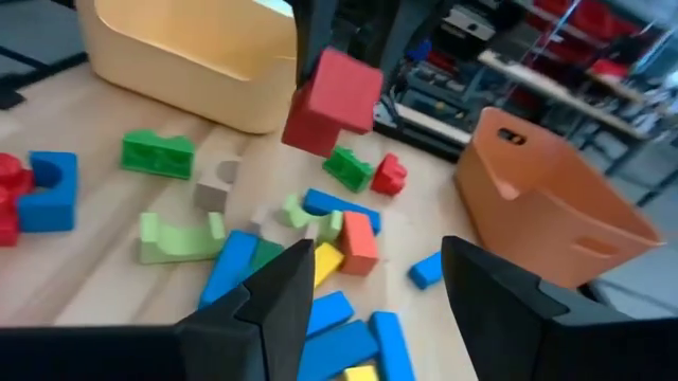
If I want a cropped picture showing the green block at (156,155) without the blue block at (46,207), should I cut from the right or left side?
left
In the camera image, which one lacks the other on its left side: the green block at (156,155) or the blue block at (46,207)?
the blue block
